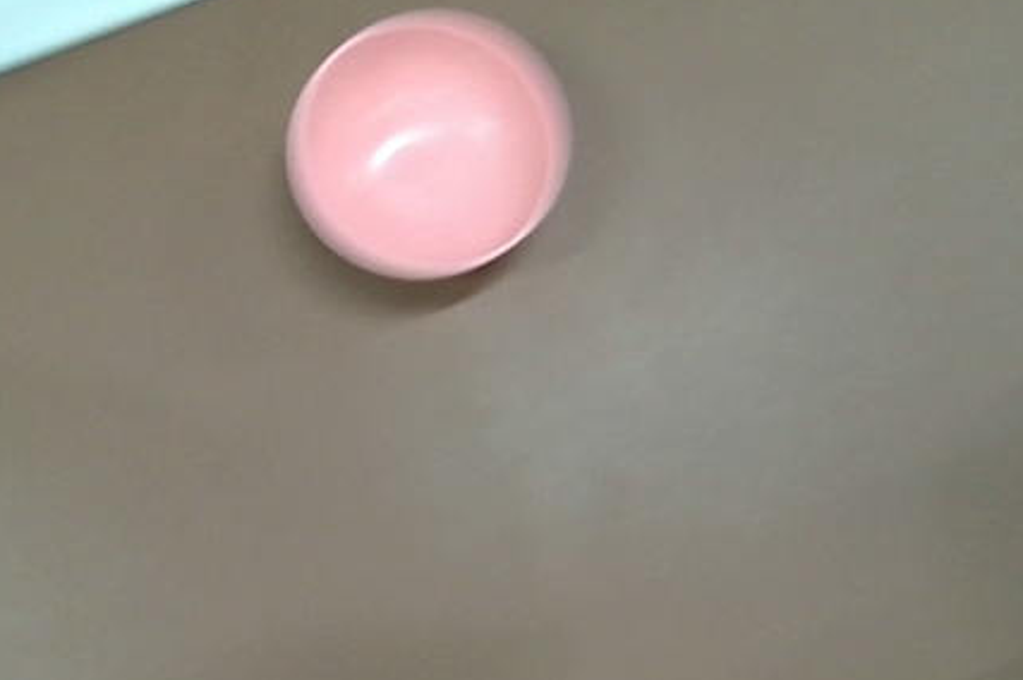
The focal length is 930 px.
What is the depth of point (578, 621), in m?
0.502
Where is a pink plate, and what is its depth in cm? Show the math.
Pixel: (427, 142)
Endpoints: (336, 52), (522, 238)
Size in the image = sqrt((522 - 336)^2 + (238 - 52)^2) = 263 px
Real size: about 13.8 cm
Distance = focal length * real size / size in the image = 930 * 13.8 / 263 = 48.8 cm
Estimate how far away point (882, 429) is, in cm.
51.1
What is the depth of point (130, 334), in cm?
51.8
